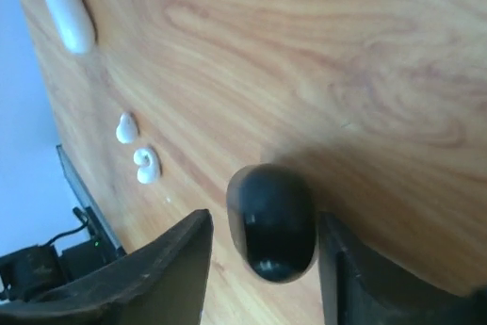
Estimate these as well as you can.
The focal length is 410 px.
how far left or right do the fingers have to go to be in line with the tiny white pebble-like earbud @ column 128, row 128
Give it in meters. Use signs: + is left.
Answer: 0.111
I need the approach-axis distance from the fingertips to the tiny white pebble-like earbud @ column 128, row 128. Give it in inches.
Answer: 5.7
